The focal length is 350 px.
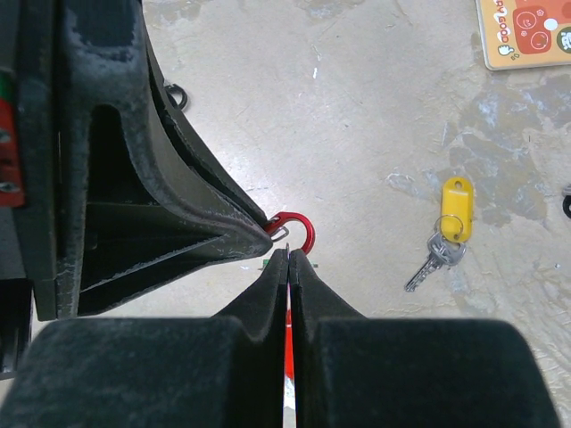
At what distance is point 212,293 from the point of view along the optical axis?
0.867 ft

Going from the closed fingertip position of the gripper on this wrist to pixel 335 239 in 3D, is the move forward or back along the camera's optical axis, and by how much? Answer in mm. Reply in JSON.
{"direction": "forward", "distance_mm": 113}

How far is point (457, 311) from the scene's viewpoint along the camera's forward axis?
9.65 inches

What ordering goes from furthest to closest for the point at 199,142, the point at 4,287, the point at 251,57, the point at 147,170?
1. the point at 251,57
2. the point at 199,142
3. the point at 4,287
4. the point at 147,170

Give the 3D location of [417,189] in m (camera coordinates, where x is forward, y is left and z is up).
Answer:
(0.263, -0.095, 0.022)

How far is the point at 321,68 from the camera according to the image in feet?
0.945

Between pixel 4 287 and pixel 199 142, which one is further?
pixel 199 142

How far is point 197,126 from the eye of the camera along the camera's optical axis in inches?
11.42

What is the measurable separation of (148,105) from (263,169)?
228 millimetres

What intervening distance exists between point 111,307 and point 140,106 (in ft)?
0.298

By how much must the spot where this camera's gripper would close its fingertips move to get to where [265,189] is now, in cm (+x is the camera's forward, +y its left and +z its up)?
(12.5, 1.9, 3.9)

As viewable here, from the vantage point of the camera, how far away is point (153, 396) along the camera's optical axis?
3.0 cm

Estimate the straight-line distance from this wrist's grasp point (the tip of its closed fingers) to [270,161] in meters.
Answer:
0.143

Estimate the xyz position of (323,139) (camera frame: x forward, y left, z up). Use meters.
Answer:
(0.277, -0.025, 0.063)

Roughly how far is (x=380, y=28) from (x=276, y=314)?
28.6 cm

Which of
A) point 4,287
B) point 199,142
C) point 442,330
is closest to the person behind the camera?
point 442,330

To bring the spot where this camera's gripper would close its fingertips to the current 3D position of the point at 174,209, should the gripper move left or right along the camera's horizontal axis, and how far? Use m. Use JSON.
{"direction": "left", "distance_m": 0.026}

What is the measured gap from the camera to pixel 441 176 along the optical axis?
0.862ft

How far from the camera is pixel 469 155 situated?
26.3cm

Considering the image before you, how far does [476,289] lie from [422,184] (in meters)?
0.085

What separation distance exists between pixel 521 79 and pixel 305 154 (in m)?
0.178

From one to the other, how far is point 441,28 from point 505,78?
6.6 centimetres

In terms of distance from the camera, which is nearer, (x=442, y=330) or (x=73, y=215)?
(x=442, y=330)

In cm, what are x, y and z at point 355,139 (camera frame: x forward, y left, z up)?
(27.5, -5.0, 6.2)

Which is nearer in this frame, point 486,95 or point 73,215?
point 73,215

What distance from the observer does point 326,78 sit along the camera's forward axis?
28.6 cm

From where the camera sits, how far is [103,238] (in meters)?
0.103
